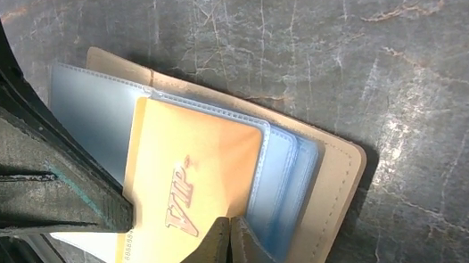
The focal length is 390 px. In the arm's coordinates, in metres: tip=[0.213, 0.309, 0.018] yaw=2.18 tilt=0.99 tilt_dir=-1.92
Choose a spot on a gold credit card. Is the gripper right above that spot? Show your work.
Gold credit card: pixel (193, 148)
Spot straight below the gripper: (250, 219)
Gap right in the image ≈ -0.015 m
Gap up in the image ≈ 0.030 m
Image right, in the arm's axes = (cos(yaw), sin(yaw)) = (cos(2.18), sin(2.18)) = (-0.572, 0.820)
Image up, in the arm's axes = (-sin(yaw), cos(yaw)) = (-0.820, -0.572)
Move = gap right · image right + gap up · image up = -0.015 · (-0.572, 0.820) + 0.030 · (-0.820, -0.572) = (-0.016, -0.029) m
Goal = tip + move = (0.213, 0.309) + (-0.016, -0.029) = (0.197, 0.280) m
Distance to move = √((-0.016)² + (-0.029)²) = 0.033 m
Lined up (within 0.02 m)? 0.033 ≥ 0.02, so no
